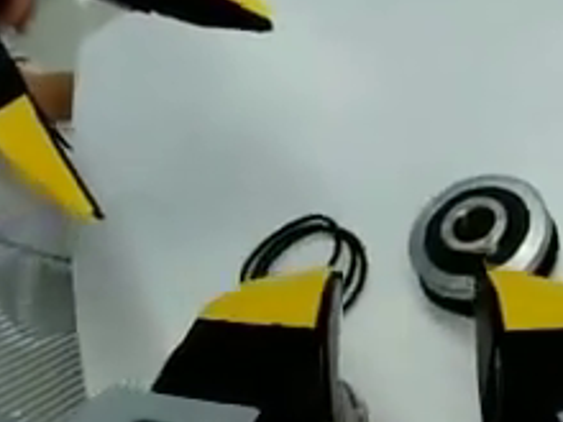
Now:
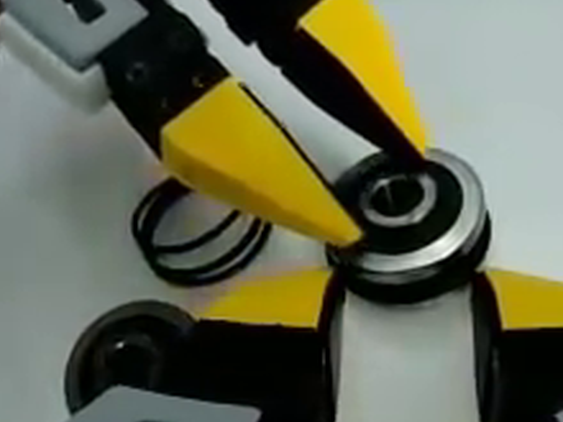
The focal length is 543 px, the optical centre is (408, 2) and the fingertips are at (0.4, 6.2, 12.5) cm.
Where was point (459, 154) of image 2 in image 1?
[520, 176]
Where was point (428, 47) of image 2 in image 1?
[469, 73]
